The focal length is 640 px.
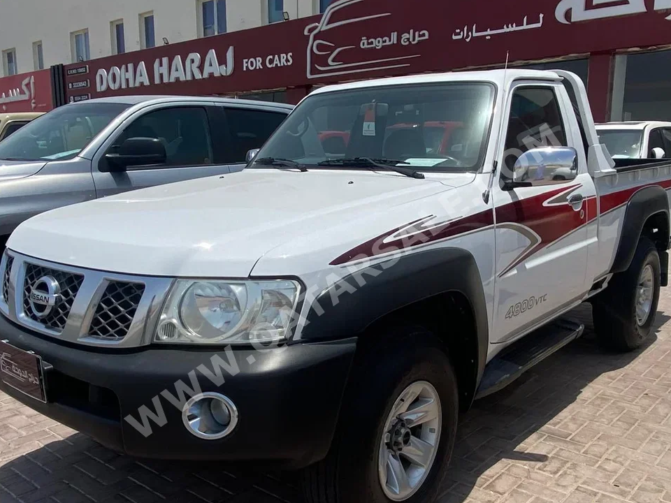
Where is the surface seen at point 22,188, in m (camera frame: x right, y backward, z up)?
(-2.23, -4.61, 0.45)

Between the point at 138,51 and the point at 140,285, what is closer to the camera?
the point at 140,285

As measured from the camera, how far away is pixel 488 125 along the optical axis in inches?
129

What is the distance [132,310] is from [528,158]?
6.37ft

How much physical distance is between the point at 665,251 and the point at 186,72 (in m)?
18.1

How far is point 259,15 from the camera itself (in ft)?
64.4

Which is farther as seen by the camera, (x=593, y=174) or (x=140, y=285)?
(x=593, y=174)

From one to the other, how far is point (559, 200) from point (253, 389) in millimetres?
2360

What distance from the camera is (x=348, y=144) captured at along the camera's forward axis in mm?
3728

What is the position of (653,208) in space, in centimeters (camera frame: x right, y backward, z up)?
(245, -485, 33)

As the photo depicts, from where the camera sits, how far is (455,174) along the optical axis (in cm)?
313

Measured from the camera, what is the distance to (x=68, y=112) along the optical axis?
576 centimetres

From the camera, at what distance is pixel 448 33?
14.2 m

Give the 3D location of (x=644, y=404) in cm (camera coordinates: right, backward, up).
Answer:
(202, -407, -100)

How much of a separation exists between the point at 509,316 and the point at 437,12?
41.1ft

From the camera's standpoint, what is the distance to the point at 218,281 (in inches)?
86.0

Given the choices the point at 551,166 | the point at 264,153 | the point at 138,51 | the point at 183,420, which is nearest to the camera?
the point at 183,420

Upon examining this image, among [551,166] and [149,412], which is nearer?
[149,412]

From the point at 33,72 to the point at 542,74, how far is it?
27293 mm

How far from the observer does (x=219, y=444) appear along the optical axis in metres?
2.12

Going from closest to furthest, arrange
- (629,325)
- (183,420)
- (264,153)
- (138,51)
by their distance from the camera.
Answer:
(183,420)
(264,153)
(629,325)
(138,51)

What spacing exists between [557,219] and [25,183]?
3.66m

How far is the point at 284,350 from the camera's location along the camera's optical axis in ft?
6.95
